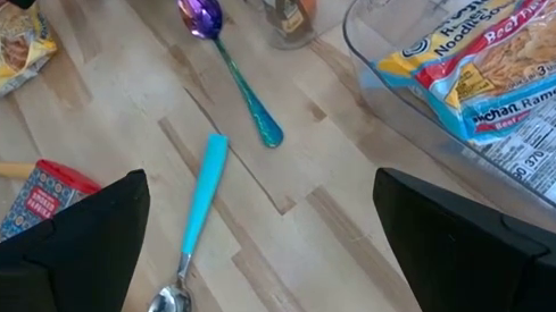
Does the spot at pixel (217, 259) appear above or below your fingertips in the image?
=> In the image, the spot at pixel (217, 259) is below the fingertips.
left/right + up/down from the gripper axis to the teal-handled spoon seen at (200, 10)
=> In its own frame, the gripper should go toward the teal-handled spoon seen at (200, 10) by 1.9 in to the left and 1.3 in up.
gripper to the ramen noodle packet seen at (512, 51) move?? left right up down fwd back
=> The TCP reaches the ramen noodle packet seen at (512, 51) after a tool-frame translation of 6.8 in to the right, 0.7 in up and 5.9 in forward.
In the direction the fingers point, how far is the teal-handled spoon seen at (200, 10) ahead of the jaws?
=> Along where the gripper points, the separation between its tips and the teal-handled spoon seen at (200, 10) is 12.0 in.
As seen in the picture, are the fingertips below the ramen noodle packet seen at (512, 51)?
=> Yes.
